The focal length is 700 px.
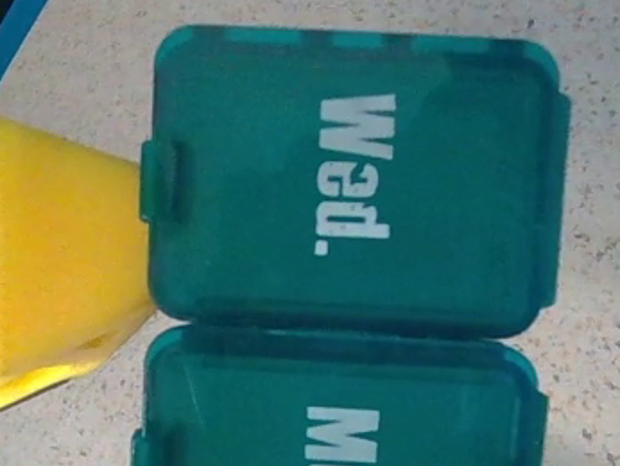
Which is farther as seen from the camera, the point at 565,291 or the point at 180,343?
the point at 565,291

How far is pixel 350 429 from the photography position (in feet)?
0.217

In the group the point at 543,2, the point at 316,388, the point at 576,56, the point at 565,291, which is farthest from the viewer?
the point at 543,2

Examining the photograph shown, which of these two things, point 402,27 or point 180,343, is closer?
point 180,343

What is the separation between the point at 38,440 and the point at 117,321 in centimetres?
35.6

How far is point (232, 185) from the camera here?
68 mm

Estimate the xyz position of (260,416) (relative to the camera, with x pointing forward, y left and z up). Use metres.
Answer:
(0.067, 0.005, -0.018)

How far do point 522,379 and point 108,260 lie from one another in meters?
0.046

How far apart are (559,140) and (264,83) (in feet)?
0.094

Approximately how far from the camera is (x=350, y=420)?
0.066m

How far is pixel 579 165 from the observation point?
287 millimetres

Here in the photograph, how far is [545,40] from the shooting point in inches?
12.70

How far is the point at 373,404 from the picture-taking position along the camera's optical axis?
66 millimetres

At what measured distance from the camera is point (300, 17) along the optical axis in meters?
0.421

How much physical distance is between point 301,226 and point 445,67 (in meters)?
0.020

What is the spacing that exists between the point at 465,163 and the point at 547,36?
0.284 m

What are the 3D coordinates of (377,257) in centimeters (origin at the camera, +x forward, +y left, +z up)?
(6.6, -0.6, -0.2)

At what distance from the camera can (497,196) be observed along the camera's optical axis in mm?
66

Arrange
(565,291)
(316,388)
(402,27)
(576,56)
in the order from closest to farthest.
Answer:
(316,388) < (565,291) < (576,56) < (402,27)

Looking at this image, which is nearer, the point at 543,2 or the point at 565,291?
the point at 565,291

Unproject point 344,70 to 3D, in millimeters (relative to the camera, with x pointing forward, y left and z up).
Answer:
(67, -3, 15)

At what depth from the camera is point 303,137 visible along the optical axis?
0.220ft
